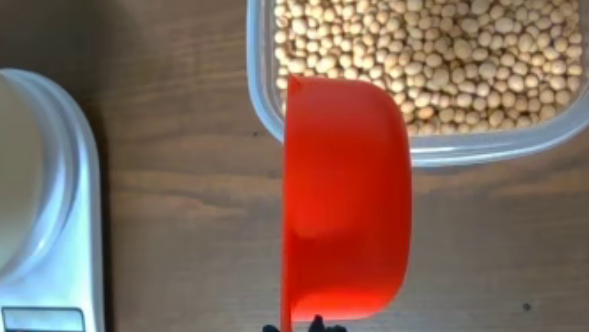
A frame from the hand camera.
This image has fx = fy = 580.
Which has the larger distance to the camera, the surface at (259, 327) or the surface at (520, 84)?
surface at (259, 327)
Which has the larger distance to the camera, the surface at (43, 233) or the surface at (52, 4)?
surface at (52, 4)
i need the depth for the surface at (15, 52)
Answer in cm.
41.8
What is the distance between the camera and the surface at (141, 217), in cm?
37.3
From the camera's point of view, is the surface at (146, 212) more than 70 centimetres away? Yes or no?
no
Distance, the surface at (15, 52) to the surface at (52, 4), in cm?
4.6
